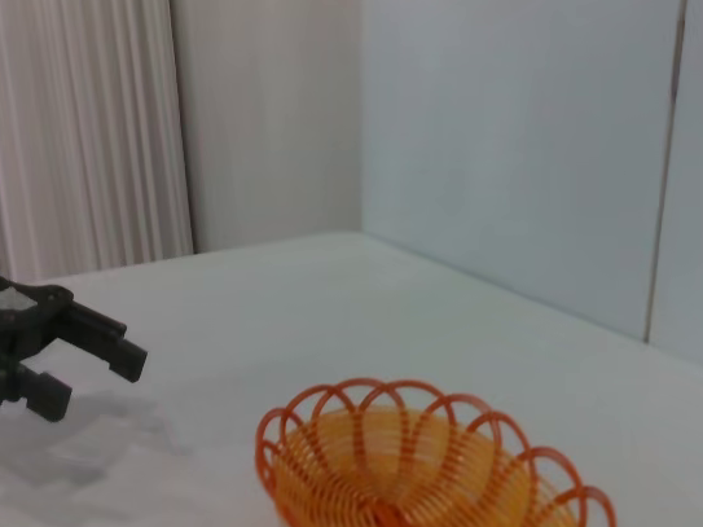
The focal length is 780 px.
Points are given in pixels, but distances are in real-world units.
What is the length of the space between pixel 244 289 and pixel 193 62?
1002mm

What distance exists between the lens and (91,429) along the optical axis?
461 millimetres

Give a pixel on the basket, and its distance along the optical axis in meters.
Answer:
(431, 504), 0.367 meters

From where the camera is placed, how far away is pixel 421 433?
15.43 inches

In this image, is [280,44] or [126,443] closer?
[126,443]

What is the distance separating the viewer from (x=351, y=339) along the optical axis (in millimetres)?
583

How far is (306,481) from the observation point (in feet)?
1.20

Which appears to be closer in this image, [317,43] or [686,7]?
[686,7]

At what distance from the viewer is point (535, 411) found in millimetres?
468

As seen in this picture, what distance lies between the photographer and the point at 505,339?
22.75 inches

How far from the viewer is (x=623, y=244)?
57.1 centimetres

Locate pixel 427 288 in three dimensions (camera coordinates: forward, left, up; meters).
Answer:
(0.698, -0.068, -0.022)

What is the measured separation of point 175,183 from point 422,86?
1056mm

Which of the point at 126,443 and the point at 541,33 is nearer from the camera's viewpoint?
the point at 126,443

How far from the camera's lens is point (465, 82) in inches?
27.62

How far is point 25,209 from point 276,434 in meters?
1.32

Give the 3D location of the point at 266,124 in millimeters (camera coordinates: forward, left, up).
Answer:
(1303, 142, 230)

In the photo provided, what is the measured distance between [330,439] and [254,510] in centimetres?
4.9
